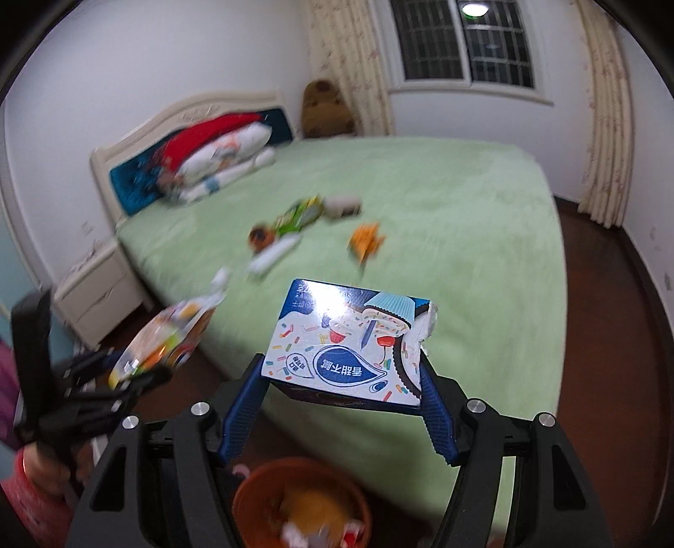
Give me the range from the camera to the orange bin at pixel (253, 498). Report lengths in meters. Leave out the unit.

0.360

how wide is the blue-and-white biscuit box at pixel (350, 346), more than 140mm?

no

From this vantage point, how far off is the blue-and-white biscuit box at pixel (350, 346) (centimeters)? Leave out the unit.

11.2

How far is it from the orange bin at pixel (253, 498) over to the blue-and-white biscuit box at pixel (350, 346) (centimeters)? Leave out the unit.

47.5

